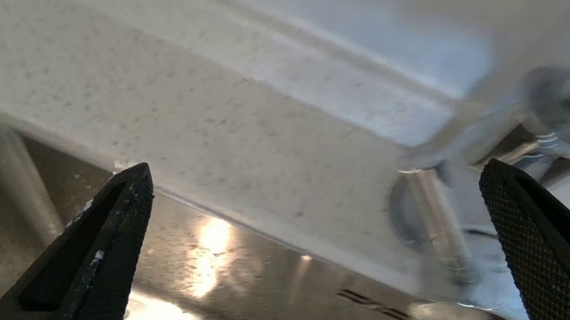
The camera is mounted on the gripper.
(1) How far away from the viewer does pixel (11,84) sit, in cm? Round it. Tell me briefly.
Solution: The distance between the lens and pixel (11,84) is 20 centimetres.
(2) Depth estimate for pixel (64,61), please. Give it in cm. Round it. Tell me briefly.
Solution: Measured from the camera, pixel (64,61) is 22 centimetres away.
(3) How far from the camera would you say pixel (281,147) is, in cm? Round it. Tell me briefly.
Solution: Pixel (281,147) lies at roughly 23 centimetres from the camera.
(4) Next, the distance between pixel (230,225) and pixel (229,115). Give it in cm. Round it. Use a full sentence.
Solution: Measured point to point, pixel (230,225) and pixel (229,115) are 6 centimetres apart.
(5) In three-dimensional space, how far apart are pixel (220,66) and pixel (281,147), in cm? Round it. Use a full sentence.
Solution: The real-world distance between pixel (220,66) and pixel (281,147) is approximately 6 centimetres.
(6) What is the depth value of pixel (229,115), in cm? Round it. Tell me briefly.
Solution: The distance between the lens and pixel (229,115) is 23 centimetres.
(7) Give the depth of pixel (230,225) relative to the camera. Give it in cm. Round it. Tell me briefly.
Solution: The distance from the camera to pixel (230,225) is 22 centimetres.
(8) distance camera pixel (317,119)
Give it in cm. Round it. Use a full sentence.
Solution: The distance between the camera and pixel (317,119) comes out to 24 centimetres.
